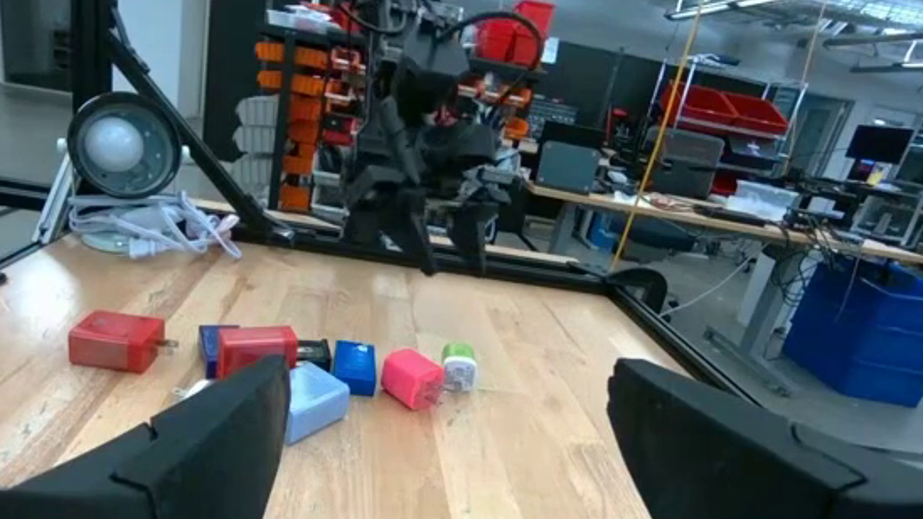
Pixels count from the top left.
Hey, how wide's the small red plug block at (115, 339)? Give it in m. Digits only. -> 0.044
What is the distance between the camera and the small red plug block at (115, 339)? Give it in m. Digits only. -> 0.405
